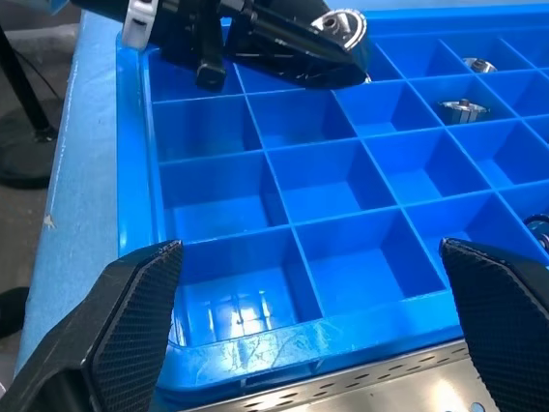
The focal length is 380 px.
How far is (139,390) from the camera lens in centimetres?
7.3

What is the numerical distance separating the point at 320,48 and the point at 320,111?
0.274ft

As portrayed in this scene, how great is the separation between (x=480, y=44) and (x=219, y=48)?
10.71 inches

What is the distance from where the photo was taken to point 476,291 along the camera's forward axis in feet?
0.286

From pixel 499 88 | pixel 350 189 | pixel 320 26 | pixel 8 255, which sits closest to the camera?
pixel 320 26

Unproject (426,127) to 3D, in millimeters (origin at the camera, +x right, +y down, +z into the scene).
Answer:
(101, -52, 255)

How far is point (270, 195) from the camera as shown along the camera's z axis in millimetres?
212

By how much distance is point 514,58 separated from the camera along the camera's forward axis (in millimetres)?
313

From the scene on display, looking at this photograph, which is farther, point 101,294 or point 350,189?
point 350,189

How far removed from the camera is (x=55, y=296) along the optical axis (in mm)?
194

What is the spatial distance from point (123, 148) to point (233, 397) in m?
0.119

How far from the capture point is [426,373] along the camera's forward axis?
0.186 metres

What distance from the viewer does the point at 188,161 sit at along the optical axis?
0.202 metres

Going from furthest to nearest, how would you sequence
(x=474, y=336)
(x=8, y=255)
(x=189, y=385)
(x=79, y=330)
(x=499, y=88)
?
1. (x=8, y=255)
2. (x=499, y=88)
3. (x=189, y=385)
4. (x=474, y=336)
5. (x=79, y=330)

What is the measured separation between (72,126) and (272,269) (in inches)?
7.20

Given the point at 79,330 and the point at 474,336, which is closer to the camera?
the point at 79,330

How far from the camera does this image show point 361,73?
0.198 meters

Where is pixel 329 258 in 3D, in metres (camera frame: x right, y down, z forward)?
(0.030, 0.029, 0.213)

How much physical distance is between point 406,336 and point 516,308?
6.6cm

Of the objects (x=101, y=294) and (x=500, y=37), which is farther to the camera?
(x=500, y=37)

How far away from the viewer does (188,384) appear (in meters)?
0.116

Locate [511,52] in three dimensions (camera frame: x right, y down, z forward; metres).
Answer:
(0.195, -0.126, 0.315)

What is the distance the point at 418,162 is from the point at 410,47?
0.112 metres
